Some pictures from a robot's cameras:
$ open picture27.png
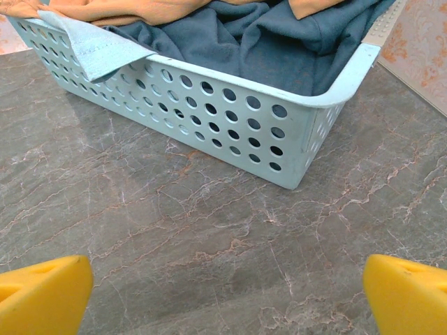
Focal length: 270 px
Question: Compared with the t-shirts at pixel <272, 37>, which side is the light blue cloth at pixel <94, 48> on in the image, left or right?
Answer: left

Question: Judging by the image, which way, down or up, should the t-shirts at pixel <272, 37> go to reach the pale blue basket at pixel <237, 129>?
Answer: down

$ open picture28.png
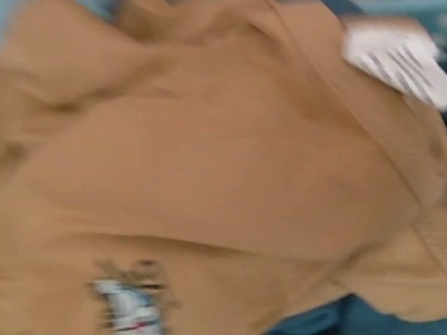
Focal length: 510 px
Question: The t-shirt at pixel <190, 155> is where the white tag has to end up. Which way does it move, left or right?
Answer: left

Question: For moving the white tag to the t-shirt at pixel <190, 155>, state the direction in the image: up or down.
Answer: down

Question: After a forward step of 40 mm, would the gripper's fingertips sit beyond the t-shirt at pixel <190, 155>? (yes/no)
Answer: No

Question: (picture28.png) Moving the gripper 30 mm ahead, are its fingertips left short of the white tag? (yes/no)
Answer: Yes

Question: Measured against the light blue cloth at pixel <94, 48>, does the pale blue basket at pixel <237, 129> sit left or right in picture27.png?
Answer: right

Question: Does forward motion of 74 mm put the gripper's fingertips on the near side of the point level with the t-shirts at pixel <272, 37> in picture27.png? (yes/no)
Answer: Yes

